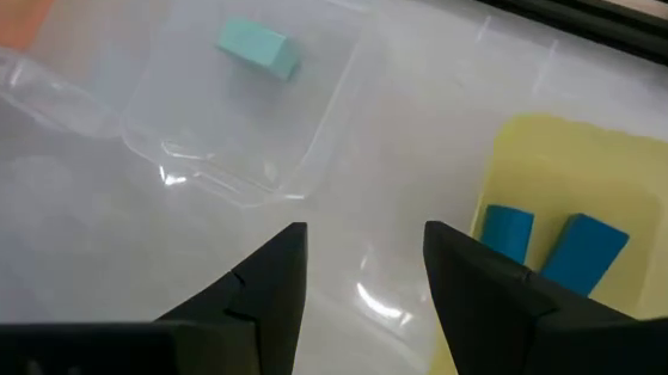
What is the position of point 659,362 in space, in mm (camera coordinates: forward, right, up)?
(40, 34, -18)

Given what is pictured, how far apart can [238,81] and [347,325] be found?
0.757 ft

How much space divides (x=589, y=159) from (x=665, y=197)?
5.0 centimetres

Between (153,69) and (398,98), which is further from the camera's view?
(153,69)

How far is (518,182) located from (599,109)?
0.075 meters

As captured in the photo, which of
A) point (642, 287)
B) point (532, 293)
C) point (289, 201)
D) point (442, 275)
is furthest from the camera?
point (289, 201)

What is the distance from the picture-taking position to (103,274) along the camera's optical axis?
14.59 inches

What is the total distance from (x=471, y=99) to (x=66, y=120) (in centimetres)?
40.2

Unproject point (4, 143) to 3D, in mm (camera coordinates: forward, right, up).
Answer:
(429, -364, 48)

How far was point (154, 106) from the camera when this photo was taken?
0.377m

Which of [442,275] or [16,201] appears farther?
[16,201]

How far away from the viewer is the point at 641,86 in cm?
26.3

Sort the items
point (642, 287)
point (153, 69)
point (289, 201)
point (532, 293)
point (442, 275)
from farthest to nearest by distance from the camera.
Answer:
point (153, 69), point (289, 201), point (642, 287), point (442, 275), point (532, 293)

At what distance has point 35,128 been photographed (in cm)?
41.9

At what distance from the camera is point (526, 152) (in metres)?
0.280

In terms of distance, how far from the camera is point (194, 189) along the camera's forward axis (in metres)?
0.354

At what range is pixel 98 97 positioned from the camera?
15.70 inches

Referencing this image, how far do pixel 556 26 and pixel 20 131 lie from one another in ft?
1.738

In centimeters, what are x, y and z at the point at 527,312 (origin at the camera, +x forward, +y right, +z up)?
(6.3, 3.1, -2.0)

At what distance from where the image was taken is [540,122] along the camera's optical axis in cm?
27.9

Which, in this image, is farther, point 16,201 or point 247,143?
point 16,201

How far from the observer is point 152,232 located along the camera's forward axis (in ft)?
1.184

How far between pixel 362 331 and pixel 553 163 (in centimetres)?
18.7
